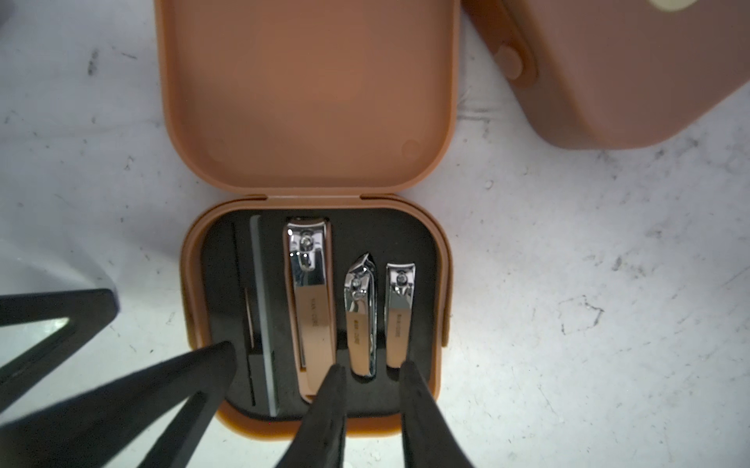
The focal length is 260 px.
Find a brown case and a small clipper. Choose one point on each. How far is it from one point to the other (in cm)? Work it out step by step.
Brown case: at (615, 70), depth ≈ 8.5 cm
Small clipper: at (360, 275), depth ≈ 11.1 cm
Offset in the image plane ≈ 10.7 cm
Depth offset = 11.1 - 8.5 = 2.6 cm
Total distance = √(offset in the image plane² + depth offset²) = √(10.7² + 2.6²) = 11.0 cm
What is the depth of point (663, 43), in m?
0.08
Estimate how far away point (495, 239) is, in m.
0.13
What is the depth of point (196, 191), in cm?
11.7
